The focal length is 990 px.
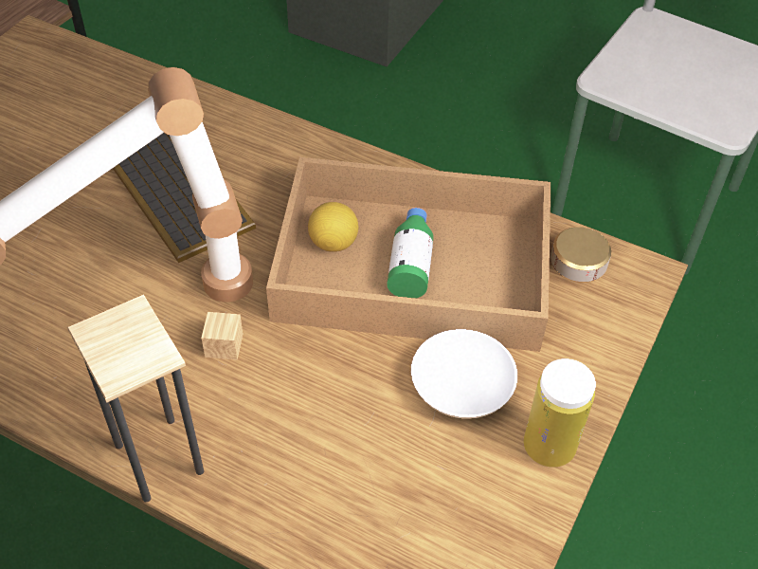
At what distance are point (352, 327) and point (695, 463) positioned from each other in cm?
124.7

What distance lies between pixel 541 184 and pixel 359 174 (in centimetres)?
27.4

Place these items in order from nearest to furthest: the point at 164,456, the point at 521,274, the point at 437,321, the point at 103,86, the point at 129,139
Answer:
the point at 129,139 < the point at 164,456 < the point at 437,321 < the point at 521,274 < the point at 103,86

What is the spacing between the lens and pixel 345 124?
302.8 cm

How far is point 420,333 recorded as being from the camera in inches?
54.27

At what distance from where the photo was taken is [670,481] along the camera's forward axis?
2270 millimetres

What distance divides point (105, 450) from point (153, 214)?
401 mm

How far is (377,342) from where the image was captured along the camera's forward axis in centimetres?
138.1

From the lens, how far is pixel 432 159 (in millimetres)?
2937

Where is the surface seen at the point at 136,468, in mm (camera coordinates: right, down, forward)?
(-282, 213, 1156)

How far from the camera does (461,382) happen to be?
133.7 centimetres

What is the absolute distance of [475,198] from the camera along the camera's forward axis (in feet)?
4.98

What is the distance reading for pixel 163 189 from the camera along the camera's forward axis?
5.055ft

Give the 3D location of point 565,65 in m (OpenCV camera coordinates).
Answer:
(0.606, -0.710, 3.232)

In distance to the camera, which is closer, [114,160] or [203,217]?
[114,160]

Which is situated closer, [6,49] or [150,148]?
[150,148]

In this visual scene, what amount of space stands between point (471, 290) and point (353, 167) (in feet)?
0.85

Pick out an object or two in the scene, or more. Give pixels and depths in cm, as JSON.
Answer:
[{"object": "can", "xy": [581, 254], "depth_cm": 144.7}, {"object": "bottle", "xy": [410, 256], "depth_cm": 140.3}]
